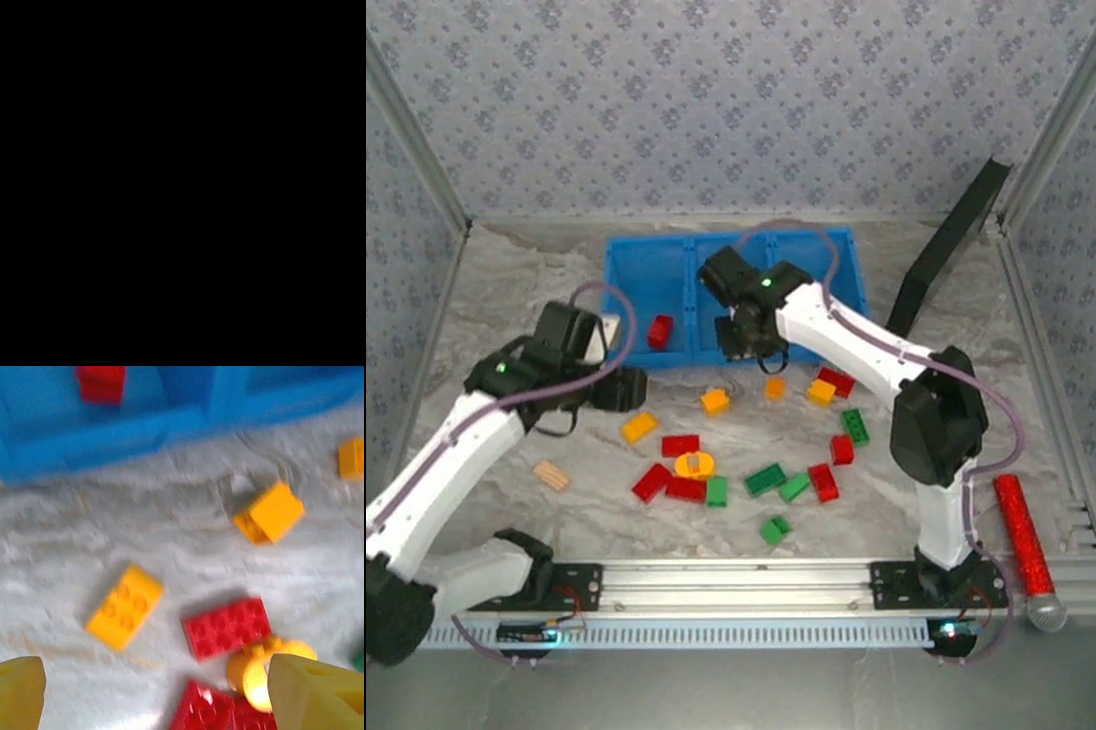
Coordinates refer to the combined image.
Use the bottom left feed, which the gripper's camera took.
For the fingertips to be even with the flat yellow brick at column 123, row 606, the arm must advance 128mm.
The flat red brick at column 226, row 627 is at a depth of 248mm.
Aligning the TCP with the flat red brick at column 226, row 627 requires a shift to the right.
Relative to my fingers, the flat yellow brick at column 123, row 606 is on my left.
